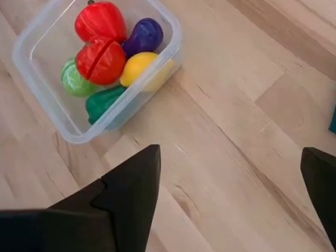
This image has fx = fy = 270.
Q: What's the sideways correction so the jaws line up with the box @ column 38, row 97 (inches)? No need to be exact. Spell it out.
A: Eight inches to the left.
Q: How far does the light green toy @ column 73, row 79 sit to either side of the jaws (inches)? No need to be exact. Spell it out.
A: Six inches to the left.
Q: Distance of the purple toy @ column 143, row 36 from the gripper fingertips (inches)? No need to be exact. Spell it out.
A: Nine inches.
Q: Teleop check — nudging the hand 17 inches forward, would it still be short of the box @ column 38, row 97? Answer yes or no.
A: No.
